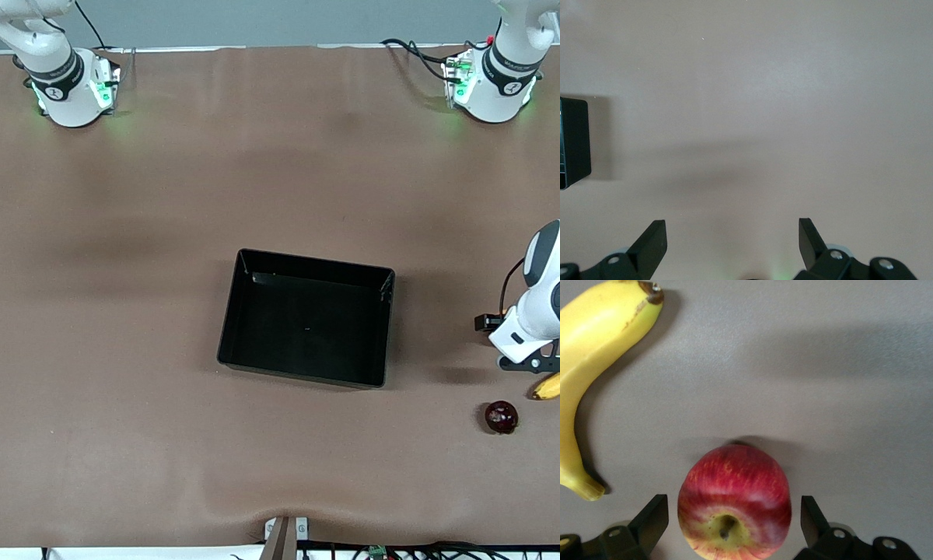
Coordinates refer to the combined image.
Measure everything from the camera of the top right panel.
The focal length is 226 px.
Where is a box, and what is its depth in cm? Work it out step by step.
Position in the image: (572, 143)
Edge pixels: (575, 99), (575, 182)
Span in the image = 182 - 99 = 83 px
Real span ≈ 22.1 cm
Depth = focal length × real span / span in the image = 226 × 22.1 / 83 = 60.2 cm
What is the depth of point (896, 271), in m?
0.091
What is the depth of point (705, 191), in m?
0.673
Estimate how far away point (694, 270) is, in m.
0.717
